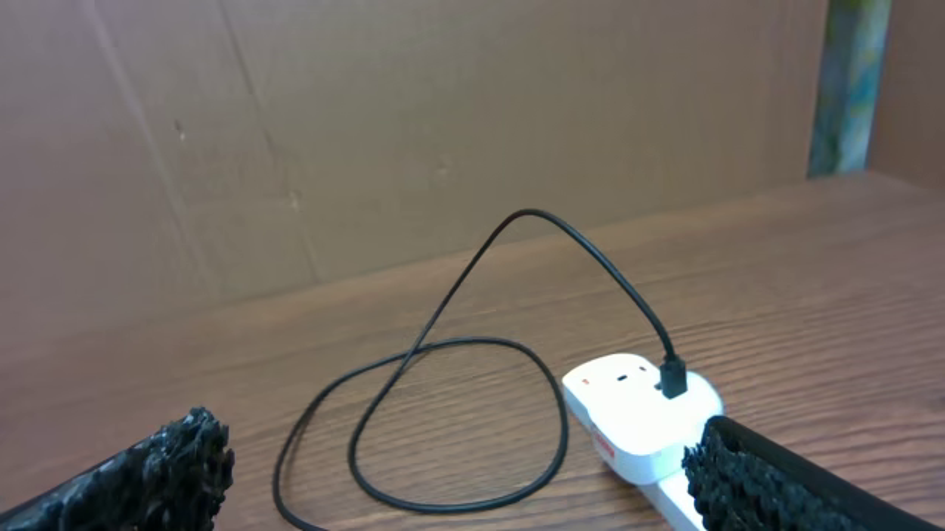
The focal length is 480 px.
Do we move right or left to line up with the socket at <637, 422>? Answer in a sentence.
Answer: With respect to the fingers, the socket at <637, 422> is located on the right.
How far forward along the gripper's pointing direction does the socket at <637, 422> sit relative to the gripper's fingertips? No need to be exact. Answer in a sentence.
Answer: The gripper's remaining advance to be level with the socket at <637, 422> is 13 cm.
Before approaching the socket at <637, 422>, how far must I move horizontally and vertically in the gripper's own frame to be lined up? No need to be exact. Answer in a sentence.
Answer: The sideways and vertical offset from the gripper's axis to the socket at <637, 422> is 9 cm right and 11 cm down.
